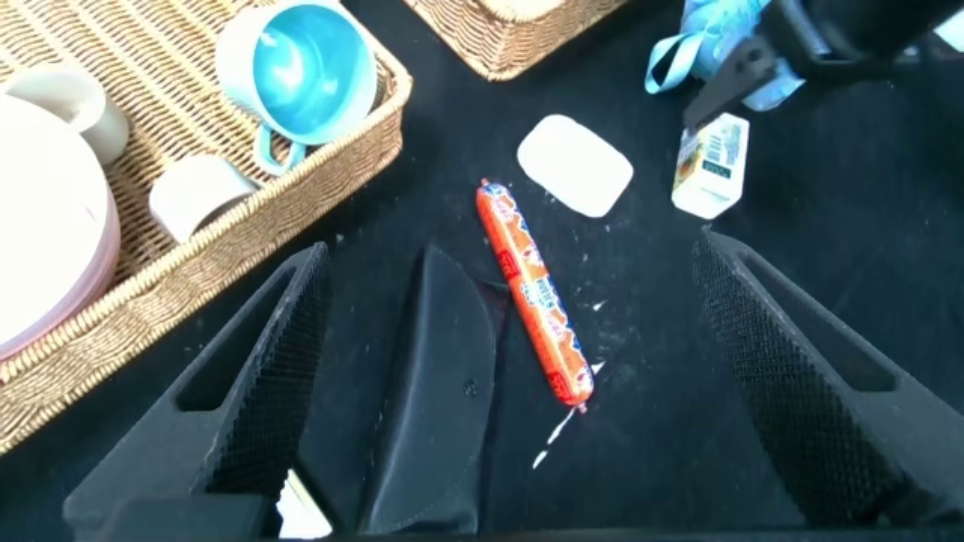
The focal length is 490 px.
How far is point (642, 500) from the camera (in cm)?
31.1
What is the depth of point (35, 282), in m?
0.228
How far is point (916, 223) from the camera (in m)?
0.453
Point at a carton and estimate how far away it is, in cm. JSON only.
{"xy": [711, 167], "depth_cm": 37.4}
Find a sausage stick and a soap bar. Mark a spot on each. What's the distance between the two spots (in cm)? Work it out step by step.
Sausage stick: pixel (533, 294), depth ~ 32.5 cm
Soap bar: pixel (576, 163), depth ~ 38.9 cm
Difference in the image plane ~ 11.0 cm
Depth difference = 38.9 - 32.5 = 6.4 cm
Straight-line distance = sqrt(difference in the image plane**2 + depth difference**2) = sqrt(11.0**2 + 6.4**2) = 12.7 cm
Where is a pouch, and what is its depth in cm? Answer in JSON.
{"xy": [445, 392], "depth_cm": 28.1}
